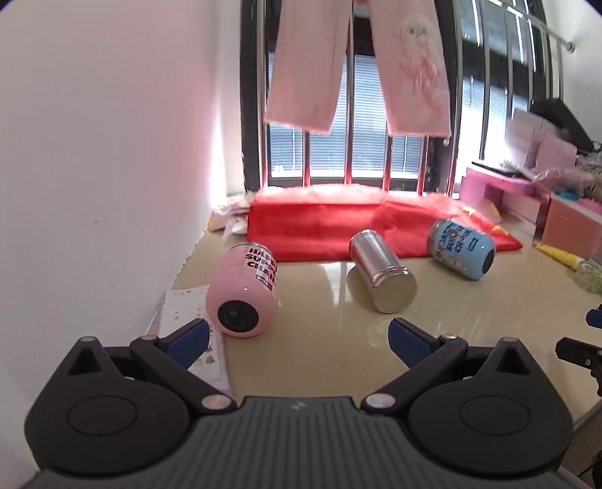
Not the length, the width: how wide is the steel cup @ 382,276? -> 2.3 inches
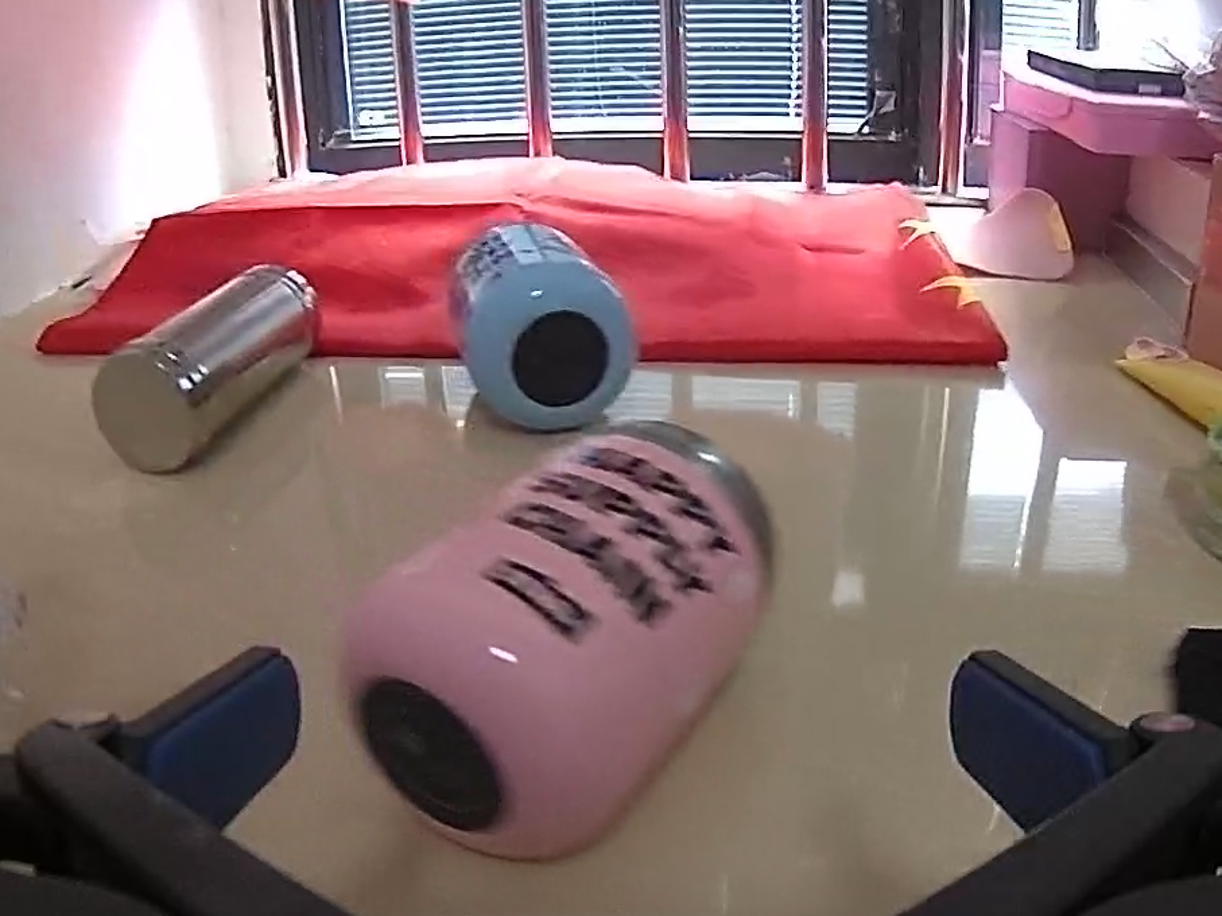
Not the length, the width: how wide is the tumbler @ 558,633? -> 3.0 inches
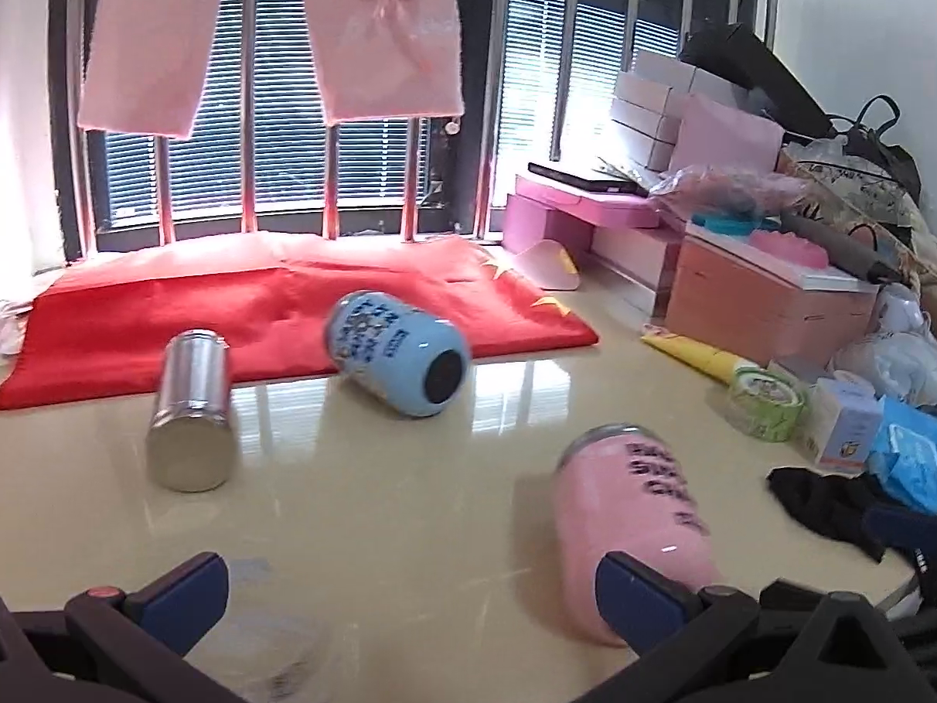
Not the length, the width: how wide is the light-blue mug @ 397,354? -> 3.1 inches
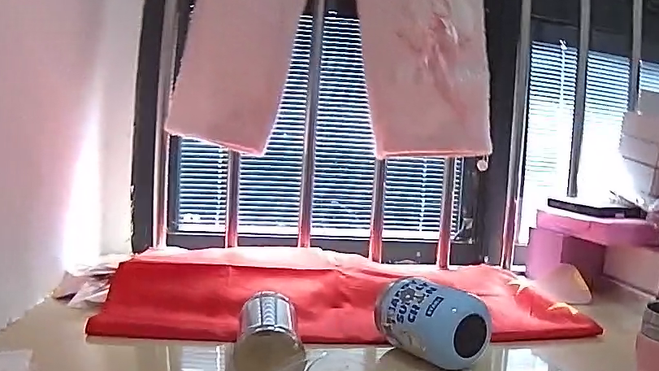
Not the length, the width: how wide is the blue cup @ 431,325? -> 3.2 inches
